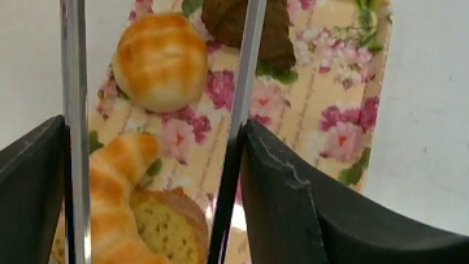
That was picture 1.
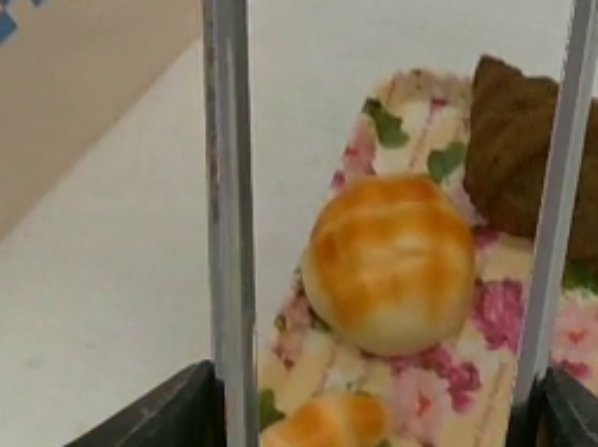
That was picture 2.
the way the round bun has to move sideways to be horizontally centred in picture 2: left.
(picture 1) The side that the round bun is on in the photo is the left.
